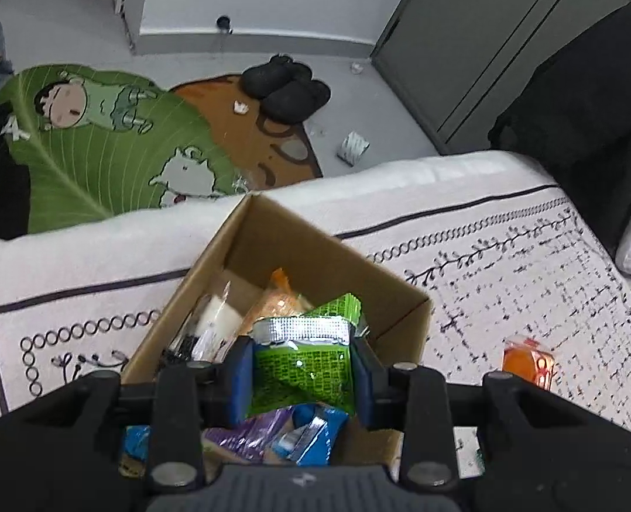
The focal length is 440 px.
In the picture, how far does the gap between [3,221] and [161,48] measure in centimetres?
73.7

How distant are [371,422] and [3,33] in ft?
4.866

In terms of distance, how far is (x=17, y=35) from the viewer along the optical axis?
0.972 meters

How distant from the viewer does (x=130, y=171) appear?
2.933 ft

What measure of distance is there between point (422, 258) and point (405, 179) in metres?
0.107

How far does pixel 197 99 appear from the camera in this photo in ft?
3.590

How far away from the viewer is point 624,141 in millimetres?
528

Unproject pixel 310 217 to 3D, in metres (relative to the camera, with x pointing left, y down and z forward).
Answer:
(0.005, -0.037, 0.416)

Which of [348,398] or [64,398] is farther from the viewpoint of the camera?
[348,398]

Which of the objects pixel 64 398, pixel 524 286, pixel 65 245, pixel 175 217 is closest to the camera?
pixel 64 398

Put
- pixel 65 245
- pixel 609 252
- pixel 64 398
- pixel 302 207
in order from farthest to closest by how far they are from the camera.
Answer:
pixel 609 252, pixel 302 207, pixel 65 245, pixel 64 398

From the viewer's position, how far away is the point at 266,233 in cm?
31.0

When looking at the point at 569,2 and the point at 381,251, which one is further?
the point at 569,2

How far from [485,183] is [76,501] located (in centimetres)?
58.4

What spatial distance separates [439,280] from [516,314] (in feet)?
0.348

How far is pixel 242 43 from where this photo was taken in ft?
4.101

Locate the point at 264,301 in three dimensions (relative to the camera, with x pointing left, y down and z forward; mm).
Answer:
(35, 32, 299)

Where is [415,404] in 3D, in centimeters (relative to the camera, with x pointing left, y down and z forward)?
(-2.1, 3.1, 8.6)

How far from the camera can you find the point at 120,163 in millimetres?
894

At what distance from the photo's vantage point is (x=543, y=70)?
0.617 metres

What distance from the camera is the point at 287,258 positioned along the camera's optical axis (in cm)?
31.9

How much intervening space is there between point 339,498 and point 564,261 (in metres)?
0.593

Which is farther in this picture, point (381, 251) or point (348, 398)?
point (381, 251)
